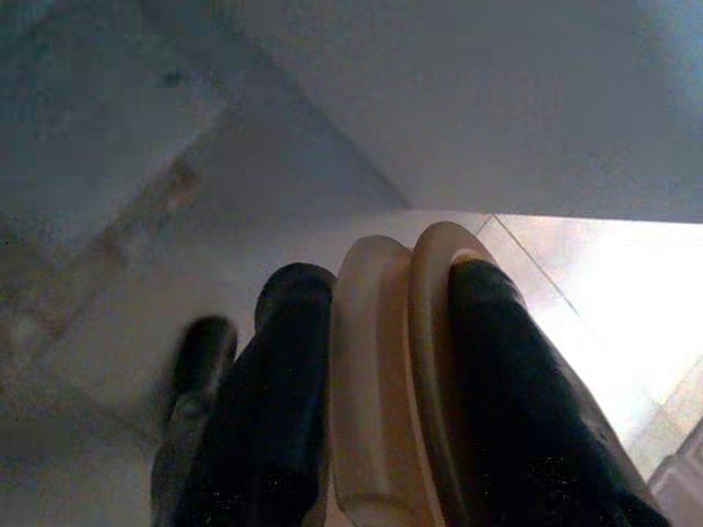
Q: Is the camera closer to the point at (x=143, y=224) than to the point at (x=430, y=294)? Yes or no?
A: No
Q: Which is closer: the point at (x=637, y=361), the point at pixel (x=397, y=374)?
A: The point at pixel (x=397, y=374)
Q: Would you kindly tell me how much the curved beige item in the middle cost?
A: Sorry, the photo can't show its price.
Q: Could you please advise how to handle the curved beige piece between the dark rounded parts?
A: Hold it gently and steadily, please, without squeezing hard.
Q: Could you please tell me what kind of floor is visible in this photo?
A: A pale tiled floor.
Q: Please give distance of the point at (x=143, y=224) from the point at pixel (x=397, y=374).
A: 22.8 inches
